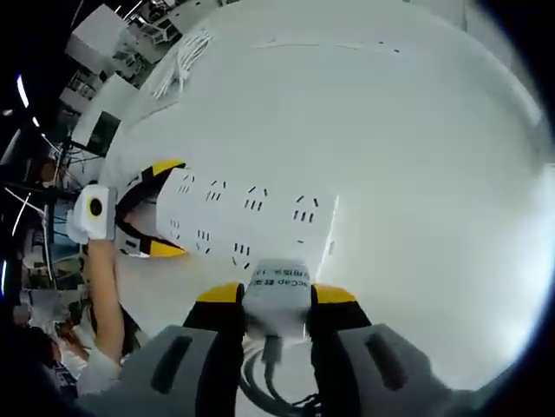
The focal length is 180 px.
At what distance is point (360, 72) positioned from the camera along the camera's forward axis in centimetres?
18.9

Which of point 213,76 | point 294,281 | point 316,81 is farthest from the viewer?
point 213,76

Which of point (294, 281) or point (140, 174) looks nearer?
point (294, 281)

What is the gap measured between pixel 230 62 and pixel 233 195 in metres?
0.284

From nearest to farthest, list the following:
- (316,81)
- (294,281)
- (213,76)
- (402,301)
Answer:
(294,281), (402,301), (316,81), (213,76)

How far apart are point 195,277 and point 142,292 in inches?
5.51

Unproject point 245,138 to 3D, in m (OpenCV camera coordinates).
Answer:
(-0.038, -0.084, 0.212)

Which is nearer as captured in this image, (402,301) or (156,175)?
(402,301)

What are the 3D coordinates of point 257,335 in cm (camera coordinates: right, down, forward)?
(-1.0, 6.9, 8.0)

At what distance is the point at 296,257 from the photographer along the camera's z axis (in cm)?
14.1

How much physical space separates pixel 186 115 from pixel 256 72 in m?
0.136

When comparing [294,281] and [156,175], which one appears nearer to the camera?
[294,281]

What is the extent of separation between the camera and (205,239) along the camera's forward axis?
0.176m

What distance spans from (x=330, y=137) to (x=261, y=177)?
0.088m

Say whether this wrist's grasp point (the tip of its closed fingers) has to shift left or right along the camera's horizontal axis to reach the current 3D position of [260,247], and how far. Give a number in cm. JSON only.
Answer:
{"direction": "left", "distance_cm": 2.5}

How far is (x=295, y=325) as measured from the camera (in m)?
0.077

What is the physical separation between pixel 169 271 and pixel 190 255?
0.050 meters

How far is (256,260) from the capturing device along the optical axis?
15.3cm

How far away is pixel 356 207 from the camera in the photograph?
0.164m

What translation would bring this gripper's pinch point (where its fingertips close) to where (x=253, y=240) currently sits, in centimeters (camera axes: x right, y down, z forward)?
(-3.1, -2.6, 2.9)

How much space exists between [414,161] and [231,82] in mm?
290

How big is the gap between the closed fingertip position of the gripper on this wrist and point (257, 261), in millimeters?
36

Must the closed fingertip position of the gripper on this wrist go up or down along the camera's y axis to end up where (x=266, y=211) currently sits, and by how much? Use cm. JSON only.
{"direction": "up", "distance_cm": 5.1}

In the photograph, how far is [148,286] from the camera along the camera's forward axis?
0.219m

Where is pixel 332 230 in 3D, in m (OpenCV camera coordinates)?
(0.053, 0.022, 0.167)

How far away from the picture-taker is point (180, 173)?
20.1 centimetres

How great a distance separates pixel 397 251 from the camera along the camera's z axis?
0.145m
